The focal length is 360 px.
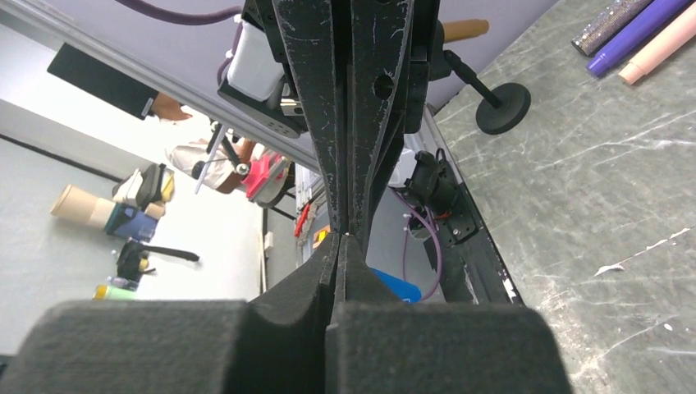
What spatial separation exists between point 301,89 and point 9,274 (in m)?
2.873

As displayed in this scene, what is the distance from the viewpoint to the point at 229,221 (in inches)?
122.80

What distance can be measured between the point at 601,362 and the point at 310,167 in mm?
717

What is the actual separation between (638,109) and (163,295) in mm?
2645

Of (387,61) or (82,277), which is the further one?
(82,277)

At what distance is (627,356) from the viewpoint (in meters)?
0.407

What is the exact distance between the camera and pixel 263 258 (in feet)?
10.209

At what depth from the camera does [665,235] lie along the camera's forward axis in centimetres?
42.5

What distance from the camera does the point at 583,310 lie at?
45.9 cm

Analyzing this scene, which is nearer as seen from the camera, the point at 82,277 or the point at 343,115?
the point at 343,115

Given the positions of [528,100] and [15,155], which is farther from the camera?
[15,155]

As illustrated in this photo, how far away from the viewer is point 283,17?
12.6 centimetres

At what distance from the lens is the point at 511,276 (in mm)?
553

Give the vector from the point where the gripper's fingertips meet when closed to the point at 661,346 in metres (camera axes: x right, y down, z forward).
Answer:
(0.345, 0.148, 0.240)

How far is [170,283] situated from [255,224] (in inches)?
38.96

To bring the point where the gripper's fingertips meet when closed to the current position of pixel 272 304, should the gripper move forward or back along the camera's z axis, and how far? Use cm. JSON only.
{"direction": "back", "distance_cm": 7.4}

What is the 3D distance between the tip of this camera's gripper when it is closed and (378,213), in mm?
726

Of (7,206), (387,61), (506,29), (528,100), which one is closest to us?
(387,61)

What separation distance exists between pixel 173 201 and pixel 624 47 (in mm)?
3013

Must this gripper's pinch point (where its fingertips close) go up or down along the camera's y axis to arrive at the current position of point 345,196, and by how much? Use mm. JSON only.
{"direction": "up", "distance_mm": 18}

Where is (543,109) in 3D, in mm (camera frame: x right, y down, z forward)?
(337, -153, 630)

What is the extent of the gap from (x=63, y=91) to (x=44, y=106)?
22.6 centimetres

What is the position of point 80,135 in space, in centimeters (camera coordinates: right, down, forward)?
(-208.1, -45.1, 267.1)

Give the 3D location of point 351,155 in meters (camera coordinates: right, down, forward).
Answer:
(-0.001, -0.016, 0.147)

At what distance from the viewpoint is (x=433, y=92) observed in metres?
0.865

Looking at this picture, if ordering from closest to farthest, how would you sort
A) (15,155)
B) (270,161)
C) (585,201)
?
1. (585,201)
2. (270,161)
3. (15,155)

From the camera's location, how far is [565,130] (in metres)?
0.582
